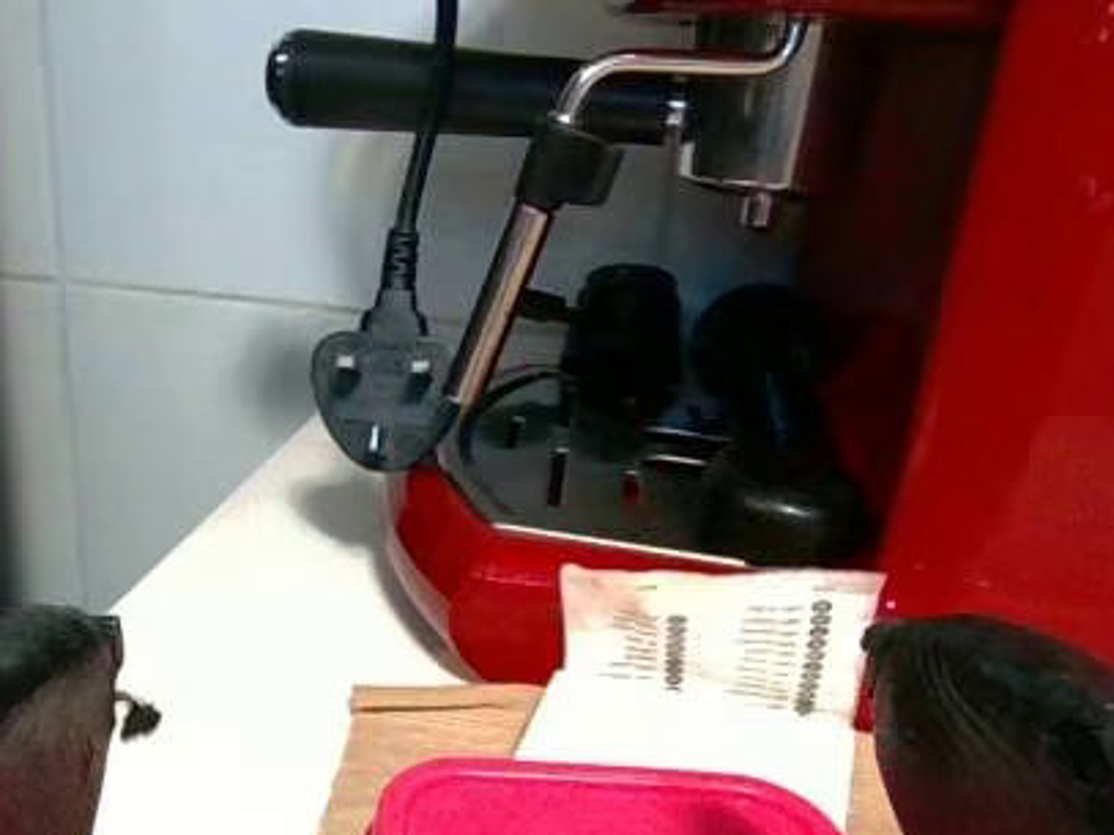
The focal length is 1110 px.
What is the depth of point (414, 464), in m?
0.306
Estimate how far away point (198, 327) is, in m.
0.481
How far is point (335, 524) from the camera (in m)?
0.385
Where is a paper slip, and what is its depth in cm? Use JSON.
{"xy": [693, 672], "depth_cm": 24.4}
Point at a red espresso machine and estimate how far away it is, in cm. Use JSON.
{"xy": [1038, 206], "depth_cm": 21.6}
